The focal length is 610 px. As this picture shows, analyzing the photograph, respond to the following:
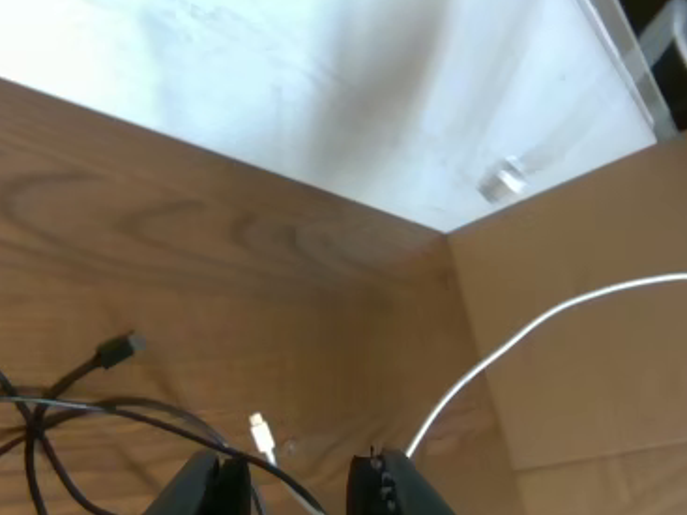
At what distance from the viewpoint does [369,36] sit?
0.52 m

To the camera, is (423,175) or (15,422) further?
(423,175)

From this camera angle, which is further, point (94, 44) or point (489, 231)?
point (489, 231)

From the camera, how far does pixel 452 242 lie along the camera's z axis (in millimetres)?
1090

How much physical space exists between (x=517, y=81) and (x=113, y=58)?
413mm

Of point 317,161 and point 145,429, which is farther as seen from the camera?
point 317,161

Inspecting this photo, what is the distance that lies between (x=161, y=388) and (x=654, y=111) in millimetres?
751

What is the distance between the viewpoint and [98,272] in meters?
0.46

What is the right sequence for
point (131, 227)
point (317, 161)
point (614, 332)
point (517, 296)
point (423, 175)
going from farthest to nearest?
point (517, 296)
point (614, 332)
point (423, 175)
point (317, 161)
point (131, 227)

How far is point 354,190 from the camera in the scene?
0.82 meters

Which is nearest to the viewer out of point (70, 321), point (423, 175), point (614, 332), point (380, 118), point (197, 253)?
point (70, 321)

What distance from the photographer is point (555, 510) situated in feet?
3.09

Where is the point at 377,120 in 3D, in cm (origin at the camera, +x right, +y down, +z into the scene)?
(3.5, -14.7, 66.3)

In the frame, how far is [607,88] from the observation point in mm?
728

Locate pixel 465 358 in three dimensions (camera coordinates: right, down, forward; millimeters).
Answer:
(191, 160, 977)

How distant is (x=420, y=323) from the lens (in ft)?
2.91

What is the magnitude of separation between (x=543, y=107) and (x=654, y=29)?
154 mm

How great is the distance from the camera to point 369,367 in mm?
734

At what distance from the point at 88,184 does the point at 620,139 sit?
28.69 inches

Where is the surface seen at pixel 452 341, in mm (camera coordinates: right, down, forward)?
(167, 131, 959)

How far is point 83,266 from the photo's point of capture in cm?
44.8

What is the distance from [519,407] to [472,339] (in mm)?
129

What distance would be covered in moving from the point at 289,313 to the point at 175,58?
0.28 meters
